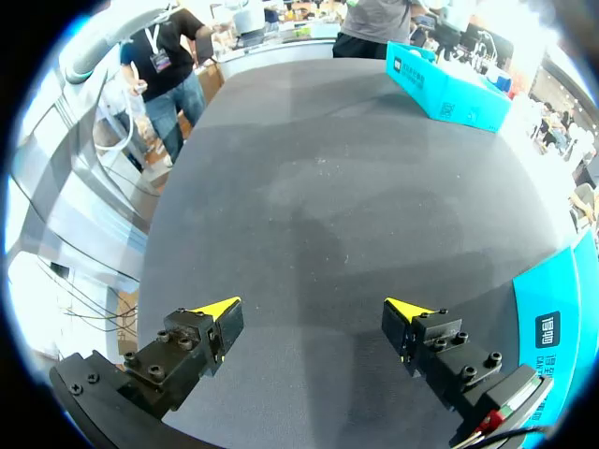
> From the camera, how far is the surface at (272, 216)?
28 cm.
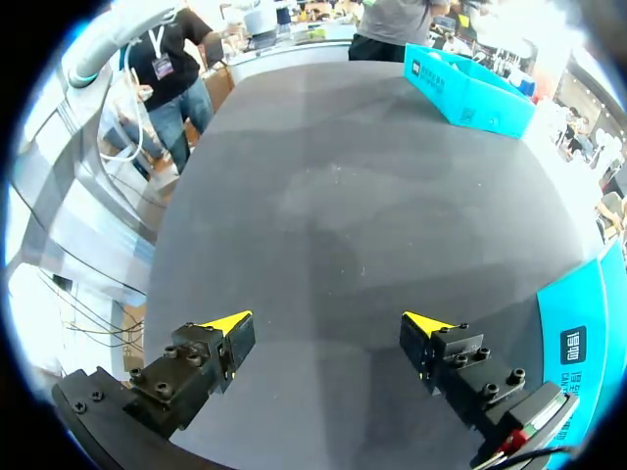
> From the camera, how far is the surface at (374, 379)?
19 cm.
